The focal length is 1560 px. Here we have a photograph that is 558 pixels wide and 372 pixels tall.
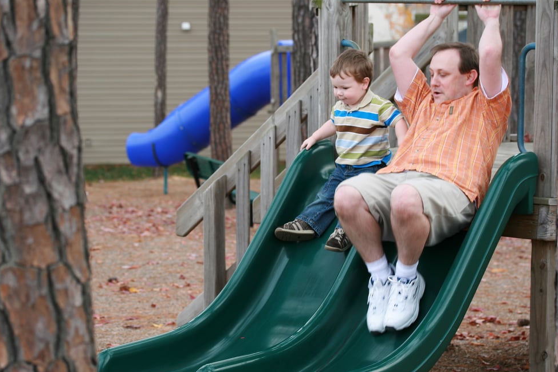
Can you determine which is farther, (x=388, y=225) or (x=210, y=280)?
(x=210, y=280)

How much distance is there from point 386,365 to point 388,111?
2.16 metres

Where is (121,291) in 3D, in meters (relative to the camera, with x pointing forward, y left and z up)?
(14.25, 1.45, -0.96)

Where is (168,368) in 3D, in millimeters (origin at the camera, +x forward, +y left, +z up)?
(7529, 537, -883)

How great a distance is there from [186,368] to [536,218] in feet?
6.00

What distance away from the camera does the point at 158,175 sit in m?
32.1

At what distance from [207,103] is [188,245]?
946 centimetres

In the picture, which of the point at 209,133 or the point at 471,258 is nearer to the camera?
the point at 471,258

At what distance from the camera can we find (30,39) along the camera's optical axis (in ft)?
11.7

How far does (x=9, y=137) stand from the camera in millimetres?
3549

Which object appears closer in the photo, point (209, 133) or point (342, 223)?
point (342, 223)

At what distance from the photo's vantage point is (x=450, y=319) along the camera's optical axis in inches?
251

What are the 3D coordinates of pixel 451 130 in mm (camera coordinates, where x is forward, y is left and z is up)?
(7168, -793, 255)

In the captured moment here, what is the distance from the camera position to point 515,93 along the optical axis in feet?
49.2

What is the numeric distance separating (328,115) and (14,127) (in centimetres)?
558

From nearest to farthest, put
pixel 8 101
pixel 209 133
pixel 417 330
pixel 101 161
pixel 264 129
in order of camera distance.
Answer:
pixel 8 101 → pixel 417 330 → pixel 264 129 → pixel 209 133 → pixel 101 161

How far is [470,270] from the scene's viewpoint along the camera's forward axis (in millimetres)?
6491

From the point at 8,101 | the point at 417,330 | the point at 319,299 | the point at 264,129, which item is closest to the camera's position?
the point at 8,101

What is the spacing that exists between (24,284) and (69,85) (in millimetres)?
492

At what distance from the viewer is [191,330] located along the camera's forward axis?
7.74 metres

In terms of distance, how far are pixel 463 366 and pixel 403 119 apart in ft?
7.43

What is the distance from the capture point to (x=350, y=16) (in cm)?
917

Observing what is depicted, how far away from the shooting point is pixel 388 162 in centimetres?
815
